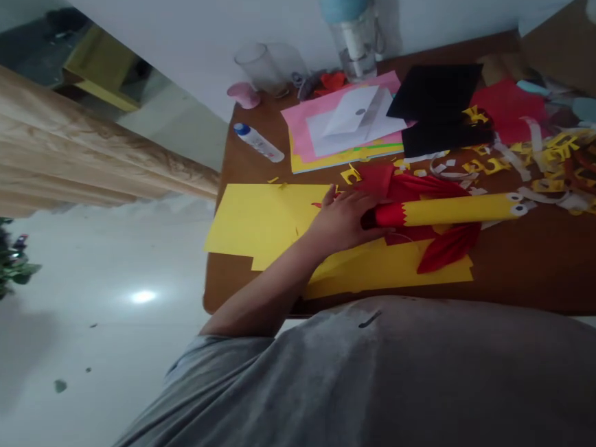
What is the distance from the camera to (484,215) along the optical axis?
0.840 feet

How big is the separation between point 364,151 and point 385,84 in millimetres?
215

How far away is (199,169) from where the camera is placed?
0.881 metres

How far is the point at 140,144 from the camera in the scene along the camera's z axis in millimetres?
744

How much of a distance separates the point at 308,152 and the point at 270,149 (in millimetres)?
78

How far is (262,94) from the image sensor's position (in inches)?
23.52

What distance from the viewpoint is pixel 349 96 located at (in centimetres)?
44.4

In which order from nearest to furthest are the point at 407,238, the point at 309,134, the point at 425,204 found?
the point at 425,204
the point at 407,238
the point at 309,134

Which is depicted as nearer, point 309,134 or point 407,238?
point 407,238

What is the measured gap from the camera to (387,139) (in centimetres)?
40.4

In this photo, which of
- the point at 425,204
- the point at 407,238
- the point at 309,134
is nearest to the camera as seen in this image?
the point at 425,204

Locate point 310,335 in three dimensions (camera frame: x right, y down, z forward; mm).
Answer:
(16, 164, 253)

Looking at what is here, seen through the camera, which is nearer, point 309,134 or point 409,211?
point 409,211

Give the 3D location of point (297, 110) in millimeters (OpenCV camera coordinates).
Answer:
(0, -357, 514)

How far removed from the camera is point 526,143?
27.2 centimetres

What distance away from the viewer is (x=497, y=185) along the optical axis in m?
0.290

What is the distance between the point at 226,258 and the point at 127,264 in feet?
8.037

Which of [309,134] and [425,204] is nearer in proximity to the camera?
[425,204]

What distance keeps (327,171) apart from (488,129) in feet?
1.035

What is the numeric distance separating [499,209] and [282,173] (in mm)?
427

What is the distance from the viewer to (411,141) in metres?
0.375

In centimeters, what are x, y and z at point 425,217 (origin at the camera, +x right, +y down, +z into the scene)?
(19.3, -1.0, 29.3)

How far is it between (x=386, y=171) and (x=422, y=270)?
0.252 m
